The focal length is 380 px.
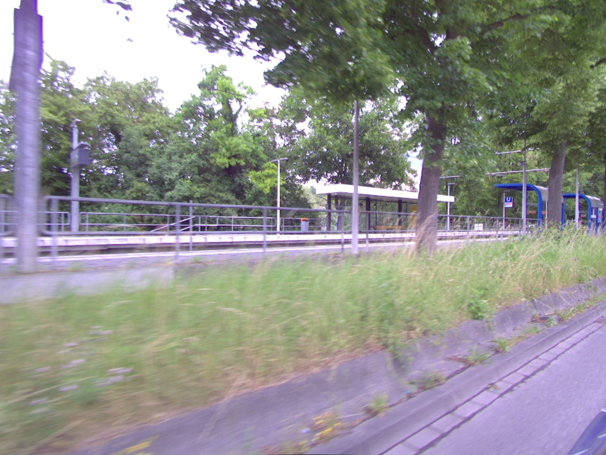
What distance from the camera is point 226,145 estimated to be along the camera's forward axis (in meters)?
23.6

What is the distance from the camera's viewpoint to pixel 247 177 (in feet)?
79.4

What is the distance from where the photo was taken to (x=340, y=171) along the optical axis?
92.5 feet

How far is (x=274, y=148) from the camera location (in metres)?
31.2

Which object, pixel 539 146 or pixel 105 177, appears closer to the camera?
pixel 539 146

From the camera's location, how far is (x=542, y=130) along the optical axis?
10478mm

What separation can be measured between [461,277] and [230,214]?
776 inches

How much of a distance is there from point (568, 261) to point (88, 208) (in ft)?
76.4

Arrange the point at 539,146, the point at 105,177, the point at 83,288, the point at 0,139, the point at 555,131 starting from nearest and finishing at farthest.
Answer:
1. the point at 83,288
2. the point at 555,131
3. the point at 539,146
4. the point at 105,177
5. the point at 0,139

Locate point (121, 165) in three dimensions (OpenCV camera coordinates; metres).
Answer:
(-11.20, -3.71, 23.41)

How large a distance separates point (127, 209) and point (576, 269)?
71.2 feet

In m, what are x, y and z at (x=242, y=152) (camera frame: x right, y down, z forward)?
(-3.78, -4.52, 23.76)

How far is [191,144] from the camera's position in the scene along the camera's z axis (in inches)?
973

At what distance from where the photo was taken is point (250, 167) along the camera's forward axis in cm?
2766

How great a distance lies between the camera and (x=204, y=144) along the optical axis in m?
23.8

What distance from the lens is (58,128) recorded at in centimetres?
2347

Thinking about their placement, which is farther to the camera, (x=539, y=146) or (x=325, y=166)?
(x=325, y=166)

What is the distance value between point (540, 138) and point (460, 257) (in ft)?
20.6

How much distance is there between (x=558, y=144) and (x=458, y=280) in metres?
9.81

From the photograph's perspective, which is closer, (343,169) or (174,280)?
(174,280)

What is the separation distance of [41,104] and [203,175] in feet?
65.1

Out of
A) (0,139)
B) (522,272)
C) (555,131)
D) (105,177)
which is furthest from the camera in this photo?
(0,139)

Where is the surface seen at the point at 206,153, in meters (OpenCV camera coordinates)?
(-6.22, -4.60, 24.38)
